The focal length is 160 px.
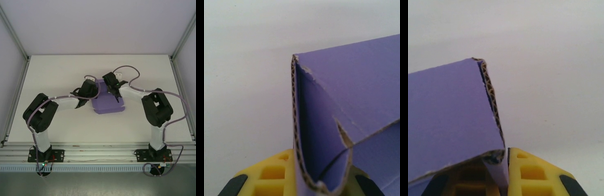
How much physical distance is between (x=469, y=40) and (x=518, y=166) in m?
0.149

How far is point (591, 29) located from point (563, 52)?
0.048 metres

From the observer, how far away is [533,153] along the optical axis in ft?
0.493

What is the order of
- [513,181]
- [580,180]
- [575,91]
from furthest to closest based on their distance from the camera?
1. [575,91]
2. [580,180]
3. [513,181]

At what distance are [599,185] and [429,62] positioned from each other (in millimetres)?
203

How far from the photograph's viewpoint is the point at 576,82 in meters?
0.171

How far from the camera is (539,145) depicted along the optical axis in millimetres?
152

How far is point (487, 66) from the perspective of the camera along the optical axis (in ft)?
0.562

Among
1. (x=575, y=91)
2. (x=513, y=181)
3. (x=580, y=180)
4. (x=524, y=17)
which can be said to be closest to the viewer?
(x=513, y=181)

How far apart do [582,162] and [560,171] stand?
0.331 feet

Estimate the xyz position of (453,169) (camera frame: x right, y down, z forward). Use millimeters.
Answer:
(-23, 31, 69)

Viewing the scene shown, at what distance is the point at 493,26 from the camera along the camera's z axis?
0.184m

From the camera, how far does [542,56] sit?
0.177 metres

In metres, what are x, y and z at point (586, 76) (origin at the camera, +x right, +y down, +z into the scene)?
(0.086, -0.023, 0.173)

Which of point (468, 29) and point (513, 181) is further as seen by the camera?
point (468, 29)

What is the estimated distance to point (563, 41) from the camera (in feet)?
0.600

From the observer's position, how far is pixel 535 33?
0.184 m

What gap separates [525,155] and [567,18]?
0.578 ft

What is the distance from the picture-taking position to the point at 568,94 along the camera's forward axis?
16.7 centimetres

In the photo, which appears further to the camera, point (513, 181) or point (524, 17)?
point (524, 17)

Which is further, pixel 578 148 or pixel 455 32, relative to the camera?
pixel 455 32

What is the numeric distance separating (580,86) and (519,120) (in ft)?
0.242

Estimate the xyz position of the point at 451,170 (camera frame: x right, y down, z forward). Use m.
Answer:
(-0.023, 0.031, 0.068)
